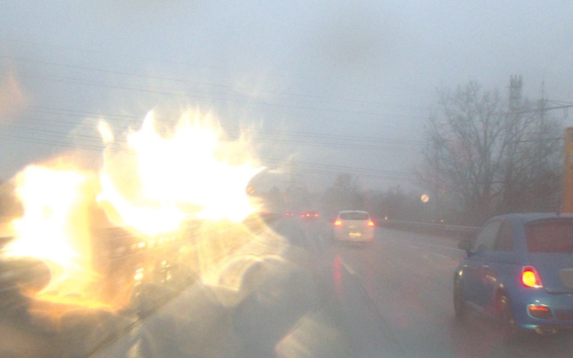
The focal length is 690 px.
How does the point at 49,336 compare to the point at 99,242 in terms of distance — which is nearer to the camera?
the point at 49,336

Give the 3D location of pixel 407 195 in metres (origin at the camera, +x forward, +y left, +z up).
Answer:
(54.02, -9.56, -1.22)

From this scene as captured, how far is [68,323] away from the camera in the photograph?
8.99 metres

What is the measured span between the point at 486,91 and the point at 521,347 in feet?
68.9

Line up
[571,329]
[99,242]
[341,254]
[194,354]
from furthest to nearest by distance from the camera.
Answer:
[341,254] → [99,242] → [194,354] → [571,329]

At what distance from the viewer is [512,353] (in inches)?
259

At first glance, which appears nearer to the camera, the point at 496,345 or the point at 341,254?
the point at 496,345

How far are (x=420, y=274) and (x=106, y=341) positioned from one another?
156 feet

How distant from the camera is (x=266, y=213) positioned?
5361cm

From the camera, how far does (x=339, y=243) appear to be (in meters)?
27.3

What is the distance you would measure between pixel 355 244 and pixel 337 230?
923 millimetres

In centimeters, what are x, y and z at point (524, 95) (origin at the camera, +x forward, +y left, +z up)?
(2624, -914, 304)

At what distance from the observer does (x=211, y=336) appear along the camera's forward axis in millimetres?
8263

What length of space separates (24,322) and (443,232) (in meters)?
47.9

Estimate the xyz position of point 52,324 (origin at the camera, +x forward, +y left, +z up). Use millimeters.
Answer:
(8446, 2817, -1673)

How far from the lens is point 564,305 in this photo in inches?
257

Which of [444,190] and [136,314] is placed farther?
[444,190]

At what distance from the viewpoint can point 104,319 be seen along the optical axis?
30.6ft

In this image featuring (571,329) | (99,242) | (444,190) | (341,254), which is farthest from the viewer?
(444,190)

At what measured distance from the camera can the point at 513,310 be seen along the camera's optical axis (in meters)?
6.56

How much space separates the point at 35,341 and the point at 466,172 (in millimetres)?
48332

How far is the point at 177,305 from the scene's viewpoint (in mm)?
11033

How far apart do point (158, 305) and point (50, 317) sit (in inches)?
81.3
